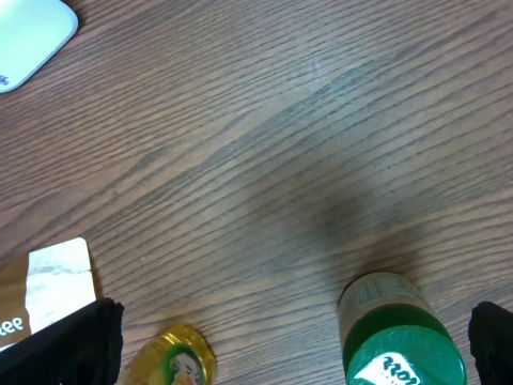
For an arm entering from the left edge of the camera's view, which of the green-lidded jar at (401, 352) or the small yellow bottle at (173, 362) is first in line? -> the small yellow bottle
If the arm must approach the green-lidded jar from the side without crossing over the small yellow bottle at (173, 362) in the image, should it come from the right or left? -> right
